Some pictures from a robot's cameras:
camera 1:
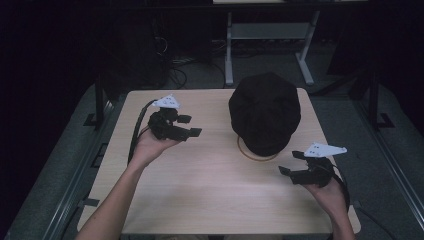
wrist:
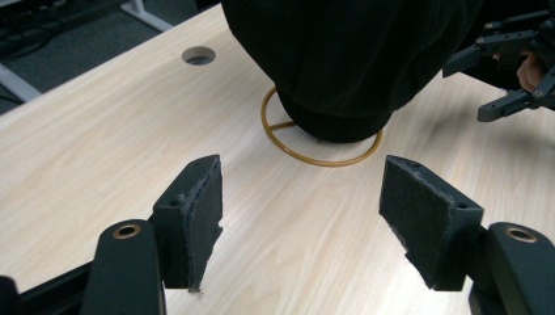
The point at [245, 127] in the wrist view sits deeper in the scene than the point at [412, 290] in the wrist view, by 4 in.
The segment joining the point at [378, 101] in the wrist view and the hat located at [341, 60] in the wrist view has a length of 2 in.
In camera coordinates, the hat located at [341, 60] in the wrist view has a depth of 8 in.
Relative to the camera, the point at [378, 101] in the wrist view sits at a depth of 9 in.
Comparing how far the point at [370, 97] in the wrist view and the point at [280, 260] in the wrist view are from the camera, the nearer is the point at [370, 97] in the wrist view.
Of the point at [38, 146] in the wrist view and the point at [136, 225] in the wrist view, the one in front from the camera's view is the point at [136, 225] in the wrist view.
